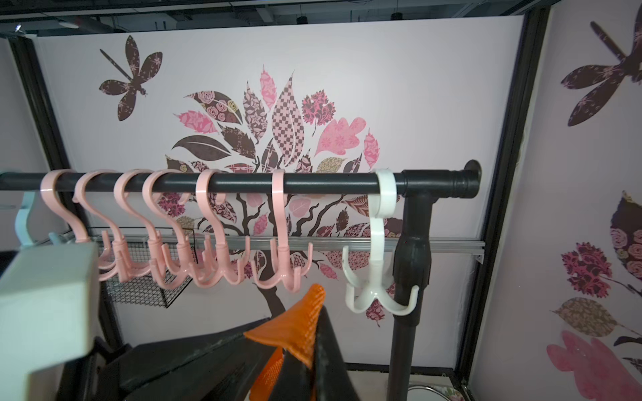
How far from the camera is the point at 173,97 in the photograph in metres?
0.591

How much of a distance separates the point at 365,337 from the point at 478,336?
0.346 m

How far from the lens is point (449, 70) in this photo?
0.554 meters

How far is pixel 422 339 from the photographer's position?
763 mm

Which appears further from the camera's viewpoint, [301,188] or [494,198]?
[494,198]

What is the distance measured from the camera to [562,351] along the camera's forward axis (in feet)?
1.508

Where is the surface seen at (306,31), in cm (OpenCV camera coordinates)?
(-1.5, -36.0, 53.8)

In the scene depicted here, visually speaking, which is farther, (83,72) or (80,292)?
(83,72)

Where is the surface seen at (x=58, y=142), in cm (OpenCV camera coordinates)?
(-71.3, -13.1, 62.8)

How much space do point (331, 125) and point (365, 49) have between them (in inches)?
7.19

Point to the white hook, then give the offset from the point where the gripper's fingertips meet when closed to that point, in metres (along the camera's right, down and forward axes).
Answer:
(378, 243), offset (0.064, -0.005, 0.126)

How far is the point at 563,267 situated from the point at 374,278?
0.515m

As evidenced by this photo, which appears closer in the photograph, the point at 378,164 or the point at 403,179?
the point at 403,179

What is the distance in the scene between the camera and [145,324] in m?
0.799

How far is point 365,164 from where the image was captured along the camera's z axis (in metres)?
0.624

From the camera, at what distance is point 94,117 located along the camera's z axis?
617mm

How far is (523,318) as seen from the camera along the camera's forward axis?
1.810 feet

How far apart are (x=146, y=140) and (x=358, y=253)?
685 mm
